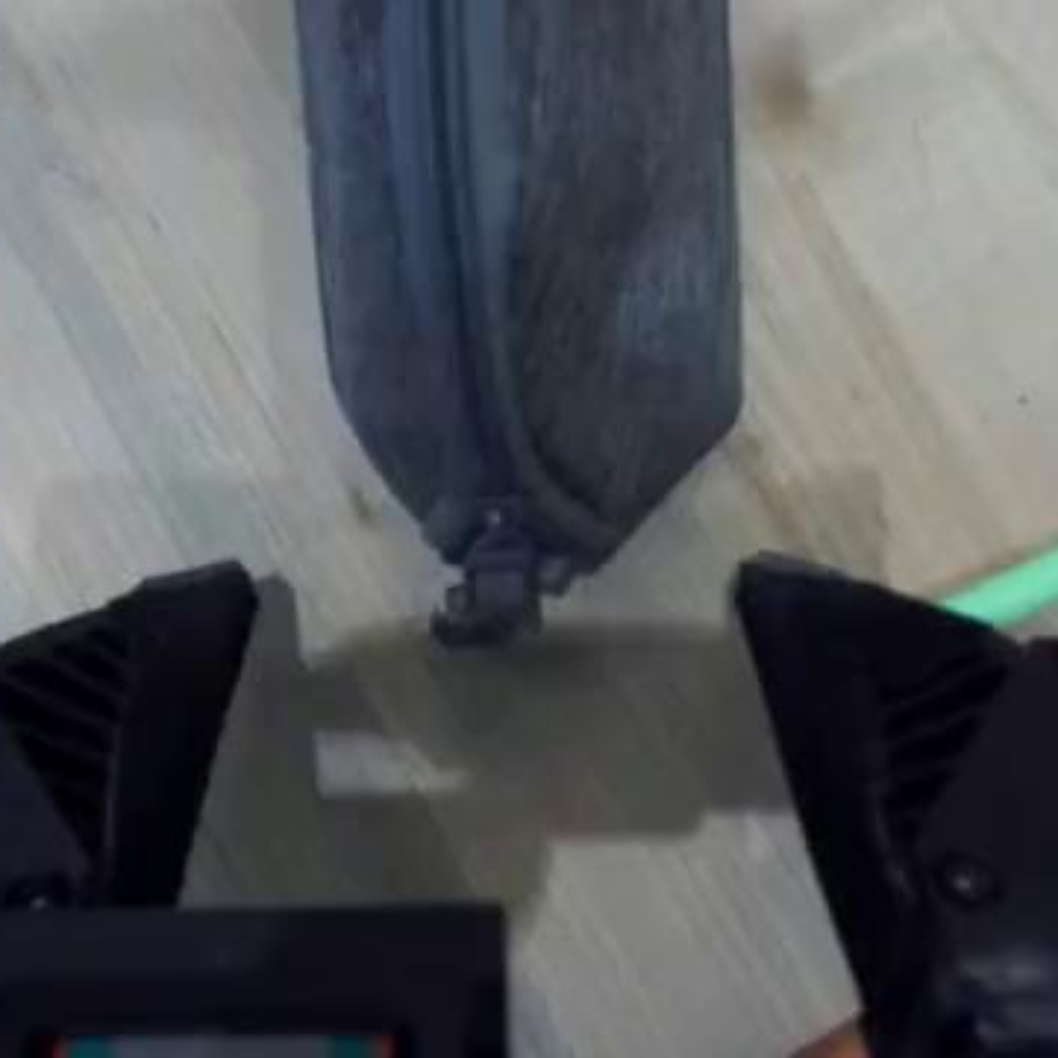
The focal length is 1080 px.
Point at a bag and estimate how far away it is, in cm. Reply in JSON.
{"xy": [518, 119], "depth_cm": 14.6}
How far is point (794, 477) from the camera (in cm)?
23.1
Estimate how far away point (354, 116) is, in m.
0.16
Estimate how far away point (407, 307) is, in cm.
15.7
